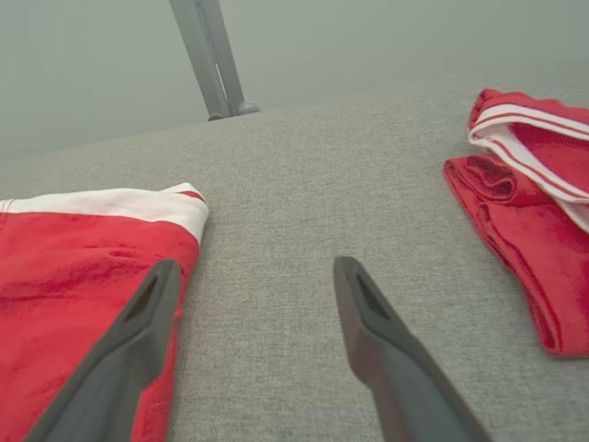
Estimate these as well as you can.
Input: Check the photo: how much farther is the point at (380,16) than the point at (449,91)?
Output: About 23.4 cm
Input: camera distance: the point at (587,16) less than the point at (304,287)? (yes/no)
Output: No
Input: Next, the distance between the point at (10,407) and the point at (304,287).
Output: About 15.5 cm
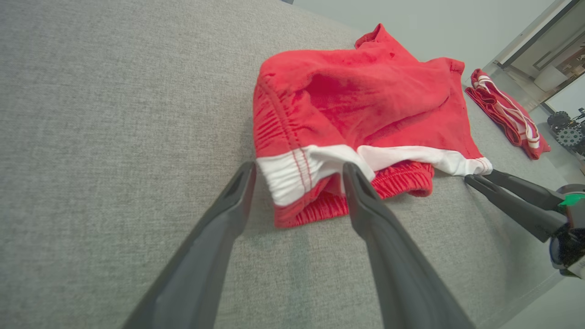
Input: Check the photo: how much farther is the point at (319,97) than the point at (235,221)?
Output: About 4.8 cm
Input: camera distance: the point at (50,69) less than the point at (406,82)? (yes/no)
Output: Yes
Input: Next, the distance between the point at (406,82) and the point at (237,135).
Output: About 13.6 cm
